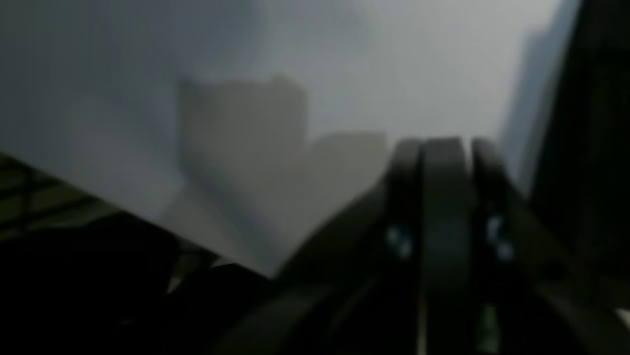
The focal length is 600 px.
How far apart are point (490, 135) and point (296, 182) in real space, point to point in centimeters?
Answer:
6.9
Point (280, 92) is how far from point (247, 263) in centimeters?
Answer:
6.2
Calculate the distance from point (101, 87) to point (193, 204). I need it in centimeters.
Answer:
5.4
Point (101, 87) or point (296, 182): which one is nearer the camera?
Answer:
point (296, 182)
